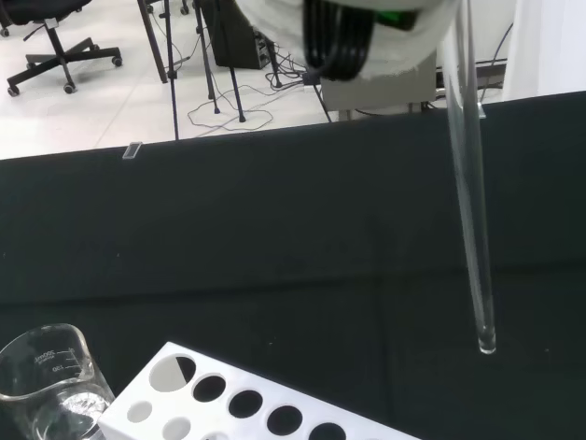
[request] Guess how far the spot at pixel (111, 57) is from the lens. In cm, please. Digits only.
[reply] 361.4
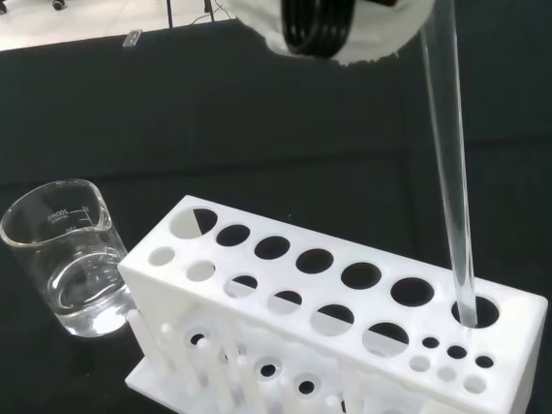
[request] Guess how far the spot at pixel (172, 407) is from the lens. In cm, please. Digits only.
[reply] 37.6
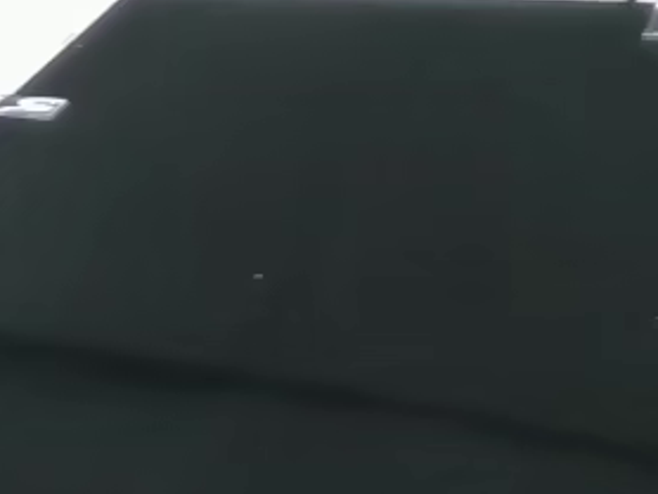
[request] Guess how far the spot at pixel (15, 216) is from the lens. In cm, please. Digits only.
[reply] 72.4
